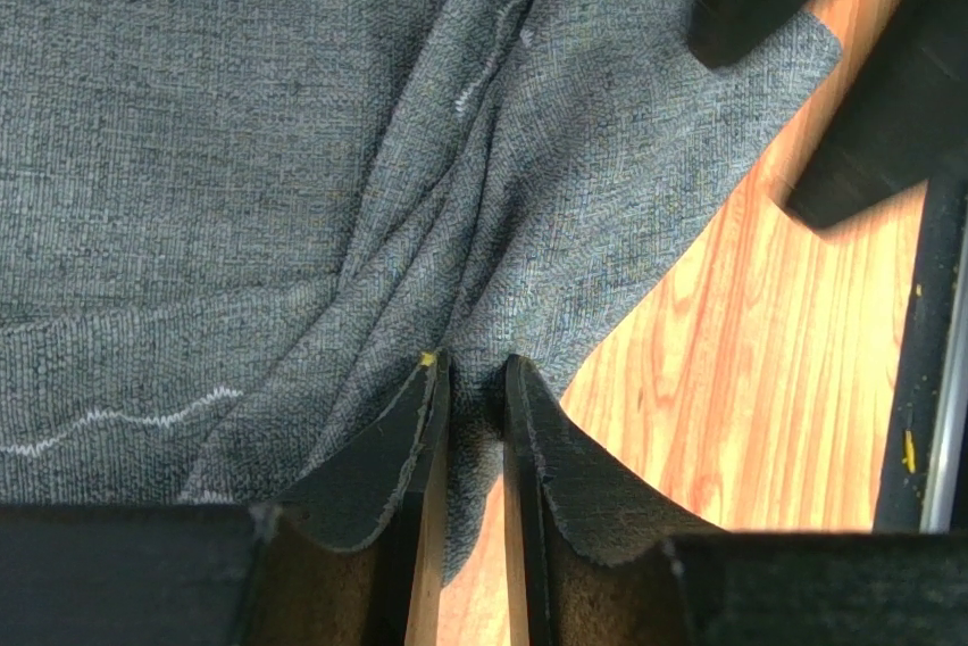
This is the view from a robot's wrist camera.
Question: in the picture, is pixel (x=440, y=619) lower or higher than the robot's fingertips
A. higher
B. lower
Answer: B. lower

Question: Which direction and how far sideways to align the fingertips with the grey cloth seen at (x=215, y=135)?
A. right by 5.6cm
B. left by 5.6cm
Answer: B. left by 5.6cm

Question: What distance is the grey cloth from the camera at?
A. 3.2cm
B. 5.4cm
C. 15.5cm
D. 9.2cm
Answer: C. 15.5cm

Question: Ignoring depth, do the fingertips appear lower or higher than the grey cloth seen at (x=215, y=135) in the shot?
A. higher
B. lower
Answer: B. lower

